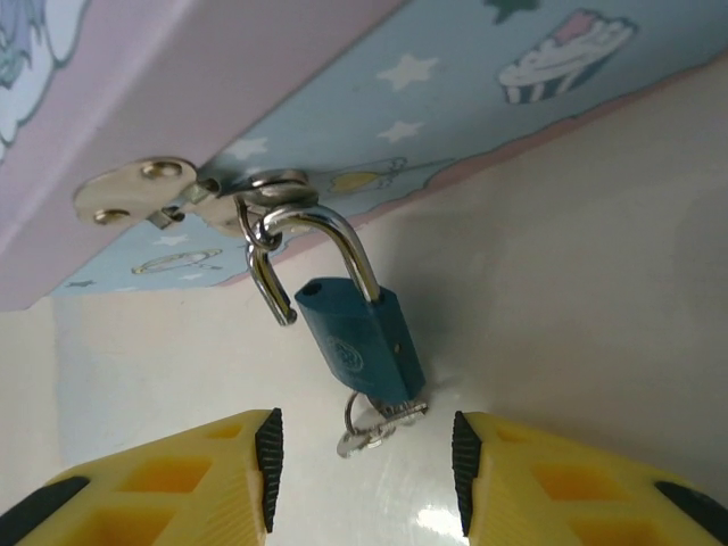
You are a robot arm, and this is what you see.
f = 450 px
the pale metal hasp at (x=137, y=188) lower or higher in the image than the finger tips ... Higher.
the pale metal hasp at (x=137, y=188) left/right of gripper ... Left.
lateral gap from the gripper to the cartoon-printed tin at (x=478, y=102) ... Right: 0.6 inches.
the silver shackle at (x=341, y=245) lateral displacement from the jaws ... Left: 0.2 inches.
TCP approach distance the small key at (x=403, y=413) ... 0.4 inches.
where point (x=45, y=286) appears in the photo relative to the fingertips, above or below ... Above.
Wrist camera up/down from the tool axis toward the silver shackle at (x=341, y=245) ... Up.
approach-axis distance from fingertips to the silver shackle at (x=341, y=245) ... 0.3 inches.
